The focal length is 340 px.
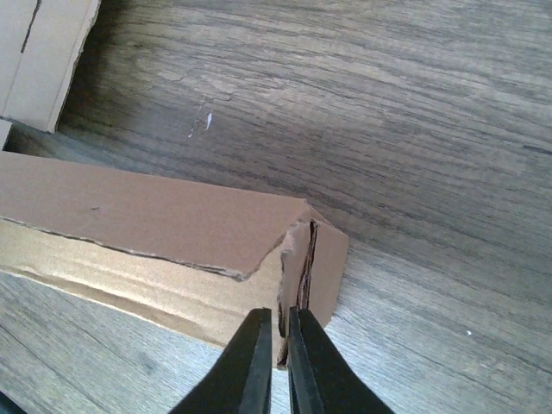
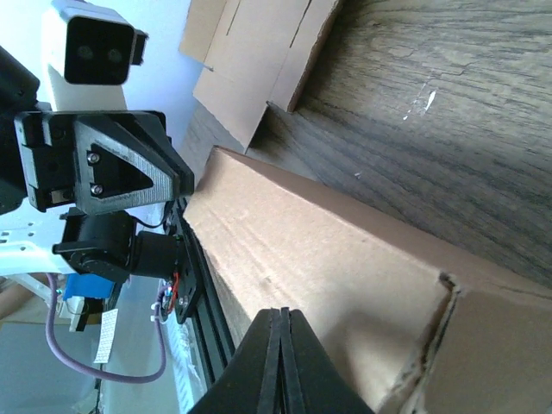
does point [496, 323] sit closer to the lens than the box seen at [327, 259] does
Yep.
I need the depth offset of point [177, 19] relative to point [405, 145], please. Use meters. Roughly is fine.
0.41 m.
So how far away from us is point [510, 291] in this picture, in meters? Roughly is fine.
0.09 m.
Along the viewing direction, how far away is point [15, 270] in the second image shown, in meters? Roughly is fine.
0.41 m.
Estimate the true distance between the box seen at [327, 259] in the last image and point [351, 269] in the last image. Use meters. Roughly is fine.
0.01 m.
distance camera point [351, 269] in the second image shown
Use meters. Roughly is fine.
0.10 m.
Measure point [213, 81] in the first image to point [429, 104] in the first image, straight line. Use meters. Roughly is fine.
0.14 m.
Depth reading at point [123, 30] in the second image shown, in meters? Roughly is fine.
0.21 m.
